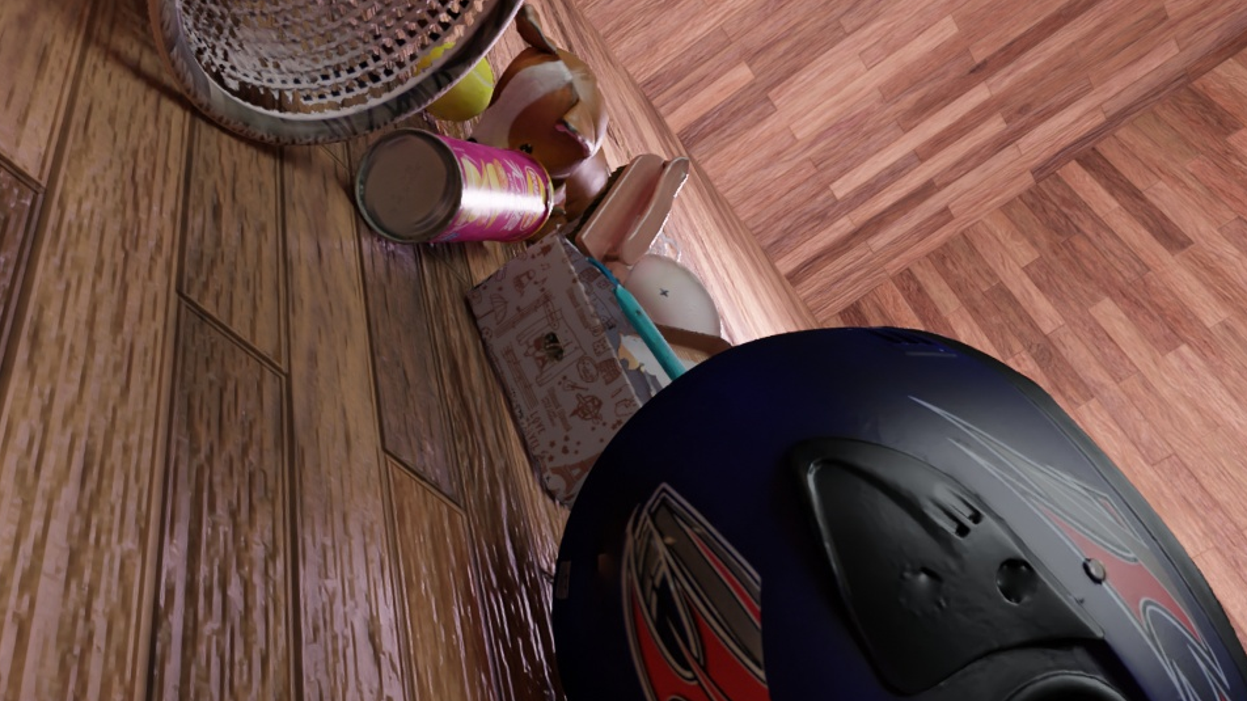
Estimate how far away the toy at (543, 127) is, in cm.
97.5
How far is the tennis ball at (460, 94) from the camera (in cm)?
99.9
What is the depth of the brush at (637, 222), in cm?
106.5
